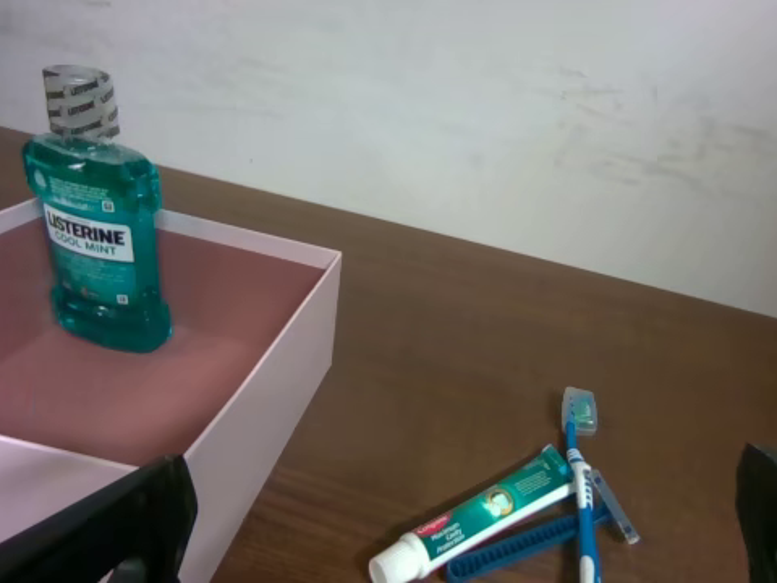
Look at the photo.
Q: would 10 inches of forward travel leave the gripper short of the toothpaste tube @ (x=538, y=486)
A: No
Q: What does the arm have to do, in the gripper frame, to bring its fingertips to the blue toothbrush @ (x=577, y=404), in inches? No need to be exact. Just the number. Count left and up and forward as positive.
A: [-4, -6, 9]
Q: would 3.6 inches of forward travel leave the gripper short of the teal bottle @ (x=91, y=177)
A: Yes
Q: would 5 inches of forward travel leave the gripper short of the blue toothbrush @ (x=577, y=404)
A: Yes
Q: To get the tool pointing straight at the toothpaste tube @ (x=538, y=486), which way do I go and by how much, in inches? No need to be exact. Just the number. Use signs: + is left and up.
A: [-2, -6]
